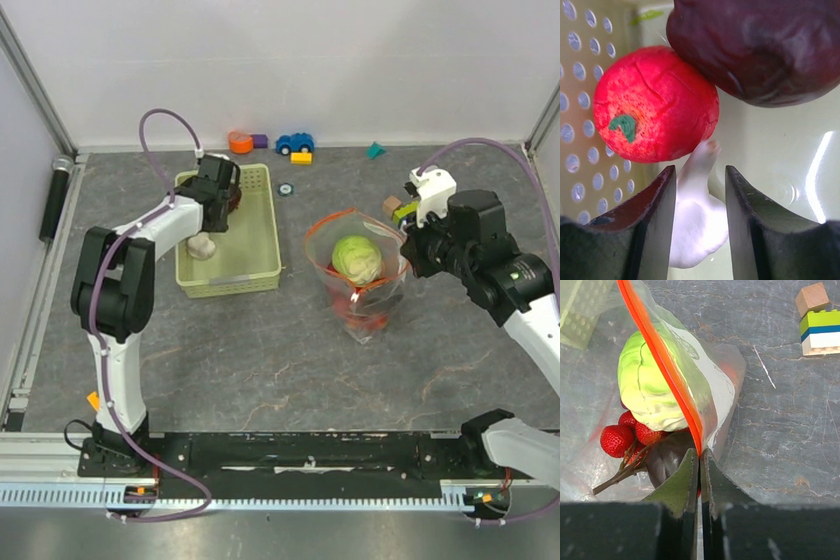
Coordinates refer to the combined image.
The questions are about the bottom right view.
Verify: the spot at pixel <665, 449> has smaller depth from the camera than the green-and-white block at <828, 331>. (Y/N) Y
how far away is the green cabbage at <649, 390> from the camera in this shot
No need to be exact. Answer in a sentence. The camera is separated from the green cabbage at <649, 390> by 22 cm.
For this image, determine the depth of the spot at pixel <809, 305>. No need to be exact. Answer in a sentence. From the viewpoint of this photo, the spot at pixel <809, 305> is 36 cm away.
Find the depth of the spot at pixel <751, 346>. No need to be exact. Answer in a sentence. Seen from the camera, the spot at pixel <751, 346> lies at a depth of 39 cm.
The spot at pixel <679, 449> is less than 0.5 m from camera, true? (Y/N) Y
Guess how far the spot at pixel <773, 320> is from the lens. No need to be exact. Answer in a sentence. Seen from the camera, the spot at pixel <773, 320> lies at a depth of 39 cm.
